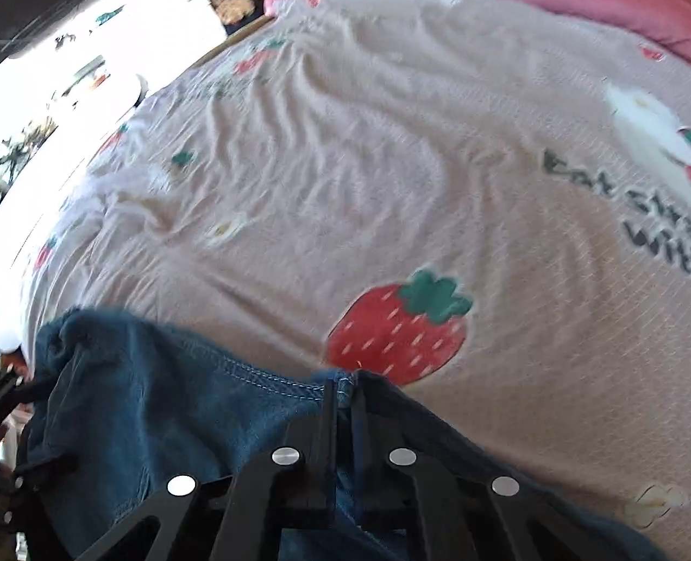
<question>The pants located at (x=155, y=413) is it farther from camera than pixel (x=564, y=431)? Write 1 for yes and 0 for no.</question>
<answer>1</answer>
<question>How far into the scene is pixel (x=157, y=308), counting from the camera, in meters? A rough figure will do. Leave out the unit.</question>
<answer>0.21</answer>
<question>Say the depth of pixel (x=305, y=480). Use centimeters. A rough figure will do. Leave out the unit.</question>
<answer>6</answer>
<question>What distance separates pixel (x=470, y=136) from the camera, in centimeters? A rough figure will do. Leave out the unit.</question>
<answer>20</answer>
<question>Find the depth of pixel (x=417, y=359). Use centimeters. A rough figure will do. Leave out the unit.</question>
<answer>15</answer>
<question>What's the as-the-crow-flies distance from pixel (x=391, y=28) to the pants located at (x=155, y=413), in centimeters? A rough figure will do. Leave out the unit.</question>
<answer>47</answer>
